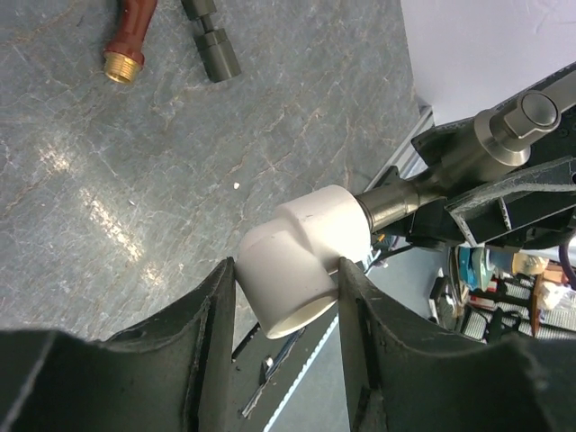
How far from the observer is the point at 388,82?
0.586 metres

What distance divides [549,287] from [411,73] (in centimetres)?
297.2

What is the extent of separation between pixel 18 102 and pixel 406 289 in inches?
27.13

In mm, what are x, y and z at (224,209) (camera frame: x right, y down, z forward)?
(-69, -8, 355)

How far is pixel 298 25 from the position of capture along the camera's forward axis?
0.407 m

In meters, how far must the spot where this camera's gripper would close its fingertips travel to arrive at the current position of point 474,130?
0.099

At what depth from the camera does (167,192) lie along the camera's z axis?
30.6 centimetres

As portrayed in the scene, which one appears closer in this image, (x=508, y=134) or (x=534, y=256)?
(x=508, y=134)

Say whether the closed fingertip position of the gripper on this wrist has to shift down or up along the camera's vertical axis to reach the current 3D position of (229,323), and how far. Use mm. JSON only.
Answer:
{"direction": "down", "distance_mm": 18}

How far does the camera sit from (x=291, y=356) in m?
0.456

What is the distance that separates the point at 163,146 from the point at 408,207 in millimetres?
214

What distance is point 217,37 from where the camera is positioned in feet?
0.981

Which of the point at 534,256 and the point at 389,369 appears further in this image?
the point at 534,256

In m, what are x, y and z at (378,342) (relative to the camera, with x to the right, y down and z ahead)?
(0.020, 0.029, 0.082)

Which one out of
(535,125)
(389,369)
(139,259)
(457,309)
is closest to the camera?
(389,369)

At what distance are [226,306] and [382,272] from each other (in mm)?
562

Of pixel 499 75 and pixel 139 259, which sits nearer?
pixel 139 259

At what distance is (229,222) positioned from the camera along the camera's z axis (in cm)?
36.2

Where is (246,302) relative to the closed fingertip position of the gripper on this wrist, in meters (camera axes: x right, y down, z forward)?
(-0.051, 0.077, 0.244)

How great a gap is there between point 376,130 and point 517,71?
10.96 inches

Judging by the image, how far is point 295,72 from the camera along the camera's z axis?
41.3cm

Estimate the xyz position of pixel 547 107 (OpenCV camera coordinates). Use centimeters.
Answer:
(10.1, -4.4, 13.9)

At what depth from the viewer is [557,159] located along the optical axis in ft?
0.610

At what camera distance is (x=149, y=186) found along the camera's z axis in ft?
0.963

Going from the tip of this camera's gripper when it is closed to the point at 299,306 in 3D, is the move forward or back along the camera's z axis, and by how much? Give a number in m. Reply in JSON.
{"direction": "back", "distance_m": 0.018}

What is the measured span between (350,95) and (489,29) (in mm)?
294

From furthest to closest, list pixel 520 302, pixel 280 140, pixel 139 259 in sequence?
pixel 520 302, pixel 280 140, pixel 139 259
